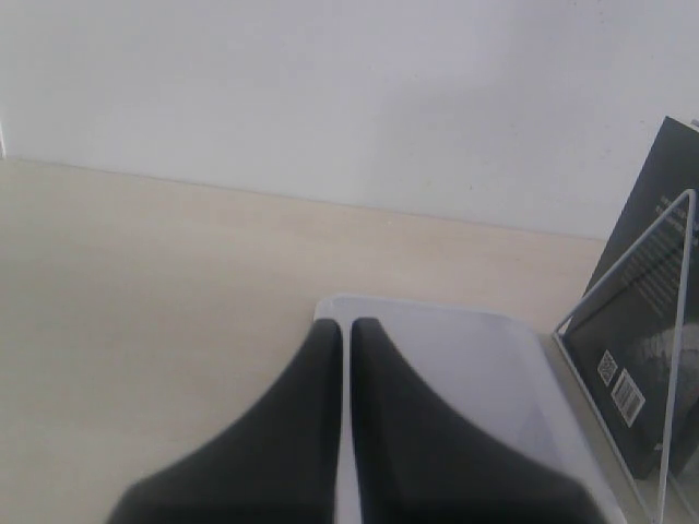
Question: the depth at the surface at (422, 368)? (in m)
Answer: 0.439 m

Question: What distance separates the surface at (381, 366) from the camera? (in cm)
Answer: 9.5 cm

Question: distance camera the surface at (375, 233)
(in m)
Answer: 0.646 m

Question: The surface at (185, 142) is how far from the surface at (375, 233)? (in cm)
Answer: 26.6 cm

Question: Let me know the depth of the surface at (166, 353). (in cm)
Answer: 41.9 cm

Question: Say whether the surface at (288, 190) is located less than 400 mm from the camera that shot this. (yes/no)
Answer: no

